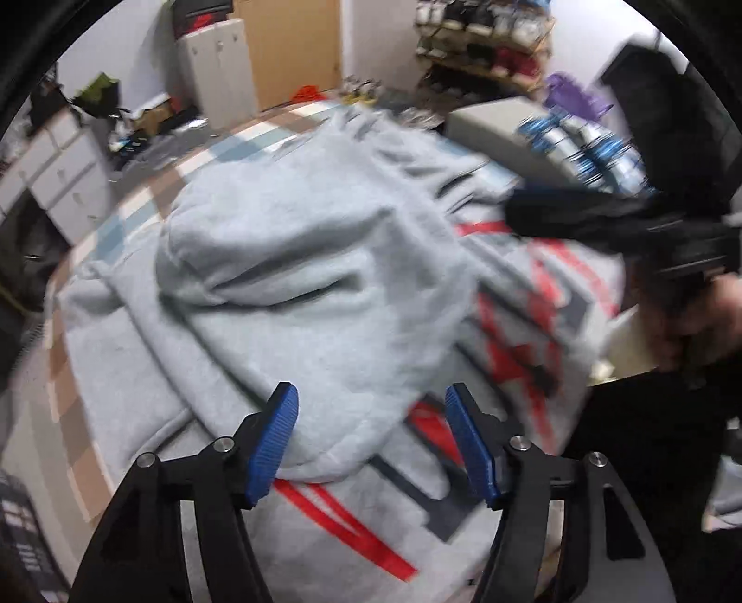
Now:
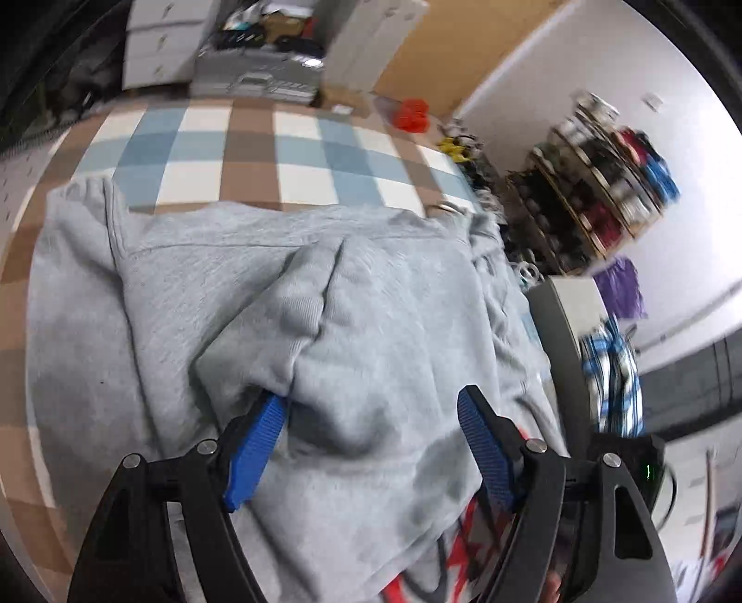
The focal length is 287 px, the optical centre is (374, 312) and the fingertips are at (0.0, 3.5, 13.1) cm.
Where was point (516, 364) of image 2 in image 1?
[436, 170]
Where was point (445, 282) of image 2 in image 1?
[326, 158]
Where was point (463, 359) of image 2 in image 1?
[368, 188]
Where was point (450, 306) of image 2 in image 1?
[339, 167]
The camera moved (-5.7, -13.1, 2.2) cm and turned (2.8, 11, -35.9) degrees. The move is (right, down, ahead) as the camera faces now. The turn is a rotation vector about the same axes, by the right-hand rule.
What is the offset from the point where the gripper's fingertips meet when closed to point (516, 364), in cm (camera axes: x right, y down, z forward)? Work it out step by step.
Match in image 1: (436, 170)
Lens distortion: too large to triangulate
Depth by eye ≈ 25.6 cm
Right of the camera ≈ 14.1 cm
Down from the camera ≈ 5.2 cm
Offset = (right, down, depth) - fingertips = (14.1, 5.2, 25.6) - (0.0, 3.5, 13.1) = (14.1, 1.7, 12.5) cm
Would closing now pinch that exact spot? no
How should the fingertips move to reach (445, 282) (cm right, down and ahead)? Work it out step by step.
Match in image 1: (326, 158)
Lens distortion: too large to triangulate
Depth by eye ≈ 22.2 cm
Right of the camera = (x - centre x) × depth / focal length = (445 - 374) × 22.2 / 287 = 5.5 cm
Down from the camera = (y - centre y) × depth / focal length = (282 - 312) × 22.2 / 287 = -2.3 cm
Offset = (right, down, depth) - fingertips = (5.5, -2.3, 22.2) - (0.0, 3.5, 13.1) = (5.5, -5.8, 9.1) cm
Would closing now pinch that exact spot? no
